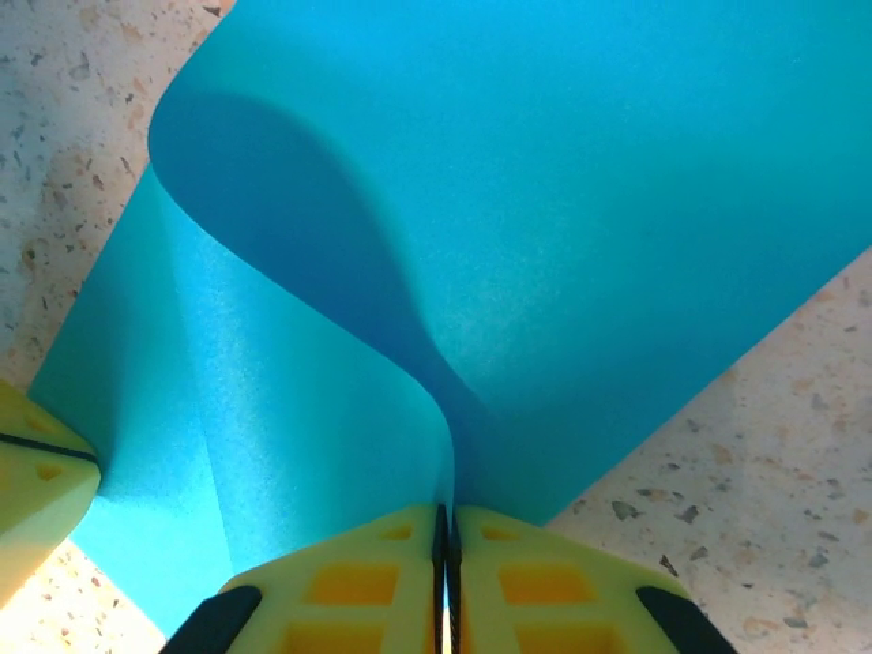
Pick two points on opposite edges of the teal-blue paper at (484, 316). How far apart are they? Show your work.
True span ≈ 12.9 cm
Edge pixels: (70, 316), (784, 316)
Span in the image = 784 - 70 = 714 px
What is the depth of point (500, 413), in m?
0.088
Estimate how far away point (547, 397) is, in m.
0.085
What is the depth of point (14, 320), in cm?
11.3
